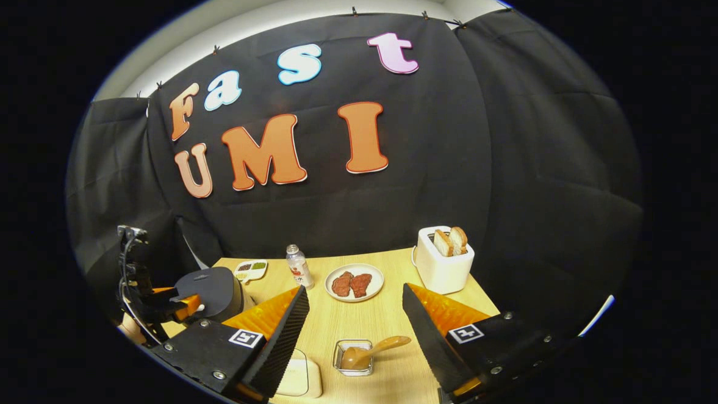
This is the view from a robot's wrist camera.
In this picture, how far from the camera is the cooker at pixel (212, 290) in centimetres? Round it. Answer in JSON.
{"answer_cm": 31}
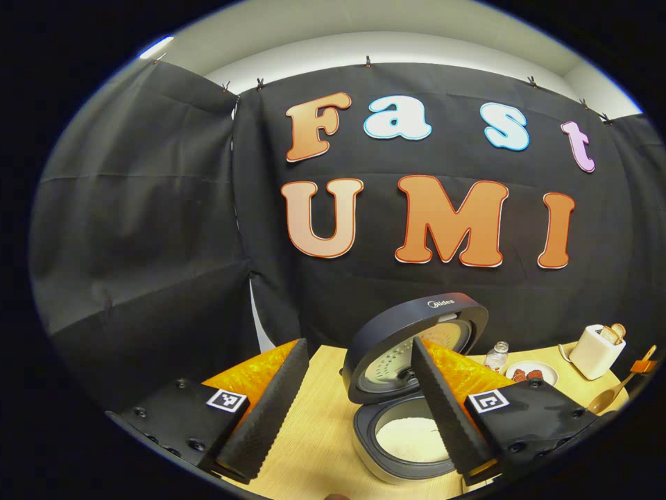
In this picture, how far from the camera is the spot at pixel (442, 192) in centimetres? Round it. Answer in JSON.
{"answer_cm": 59}
